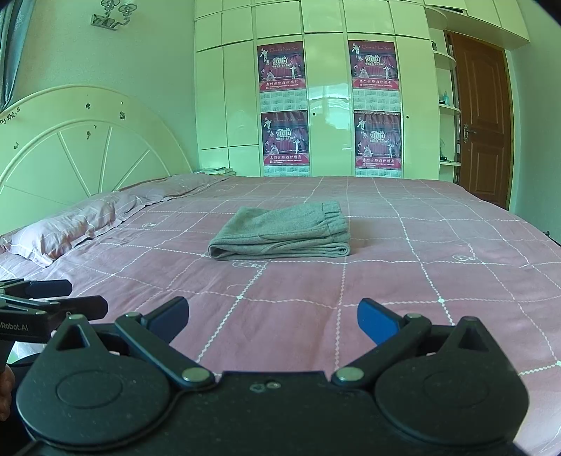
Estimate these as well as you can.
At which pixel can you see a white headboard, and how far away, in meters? column 81, row 151, 0.95 m
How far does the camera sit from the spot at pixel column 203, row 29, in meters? 1.64 m
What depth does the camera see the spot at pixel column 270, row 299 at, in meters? 0.37 m
